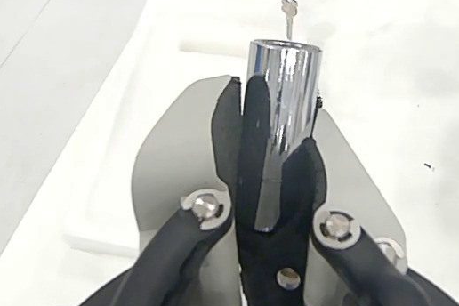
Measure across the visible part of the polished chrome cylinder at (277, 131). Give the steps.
True size ≈ 5.3 cm
Edges: (268, 230), (286, 41)
Size in the image = √((286 − 268)² + (230 − 41)²) = 190 px
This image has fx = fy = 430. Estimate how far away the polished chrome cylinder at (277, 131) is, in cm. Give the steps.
Distance from the camera = focal length × true size / size in the image = 430 × 5.3 / 190 = 12.0 cm
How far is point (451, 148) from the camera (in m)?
0.48
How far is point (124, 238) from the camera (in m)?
0.39
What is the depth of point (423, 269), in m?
0.41
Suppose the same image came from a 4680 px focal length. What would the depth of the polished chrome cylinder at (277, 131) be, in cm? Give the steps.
Distance from the camera = focal length × true size / size in the image = 4680 × 5.3 / 190 = 130.5 cm
